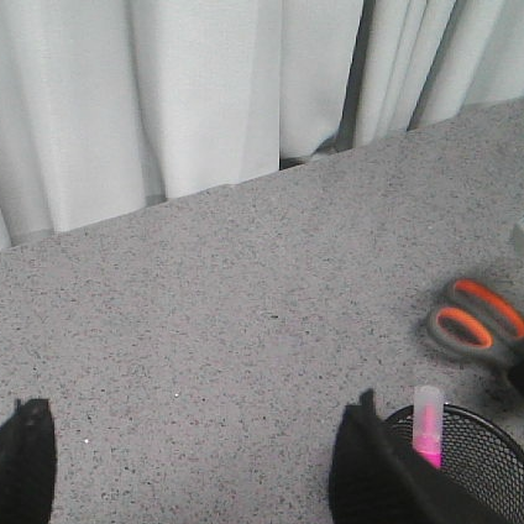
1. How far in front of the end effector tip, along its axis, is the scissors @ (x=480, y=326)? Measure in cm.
approximately 35.1 centimeters
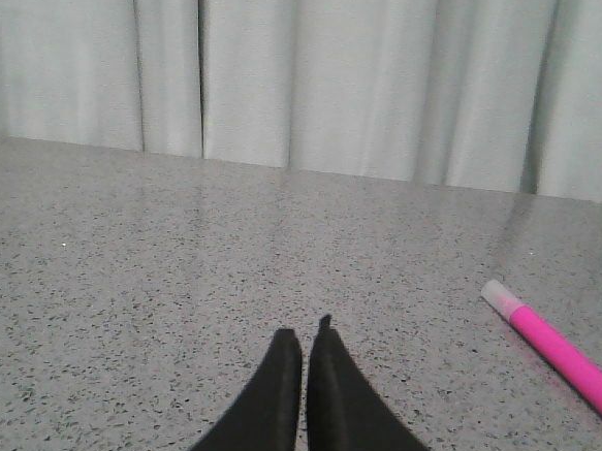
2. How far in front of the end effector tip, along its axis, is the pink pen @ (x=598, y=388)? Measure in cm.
approximately 11.5 centimeters
